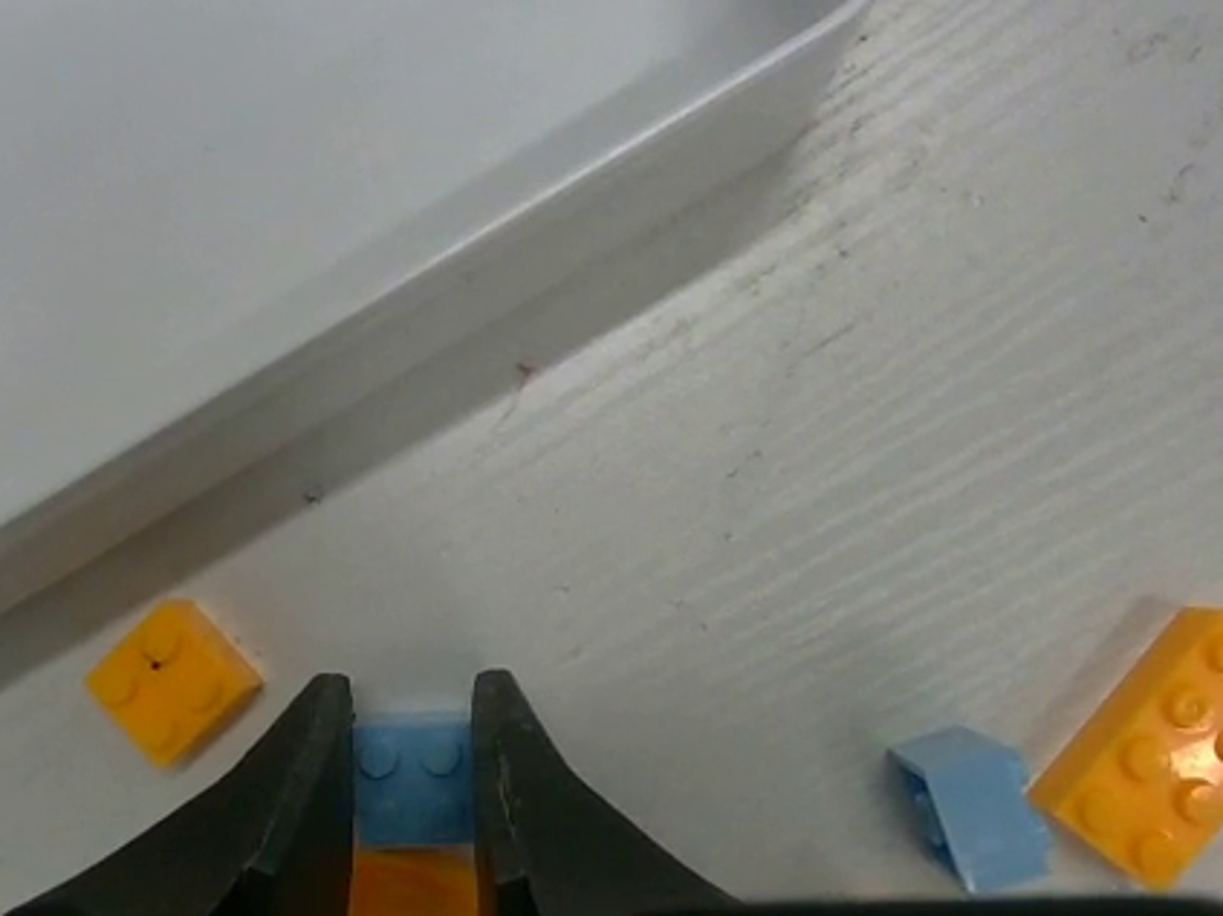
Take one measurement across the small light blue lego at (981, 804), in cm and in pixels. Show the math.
Actual span ≈ 1.2 cm
Edge pixels: (927, 830), (1024, 785)
Span in pixels = √((1024 - 927)² + (830 - 785)²) = 107 px
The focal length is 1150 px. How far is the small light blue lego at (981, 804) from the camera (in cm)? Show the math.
Depth = focal length · actual span / span in pixels = 1150 · 1.2 / 107 = 12.9 cm
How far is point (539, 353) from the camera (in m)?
0.153
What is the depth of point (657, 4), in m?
0.149
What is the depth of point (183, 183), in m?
0.155
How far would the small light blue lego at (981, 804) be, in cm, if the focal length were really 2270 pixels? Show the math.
Depth = focal length · actual span / span in pixels = 2270 · 1.2 / 107 = 25.5 cm
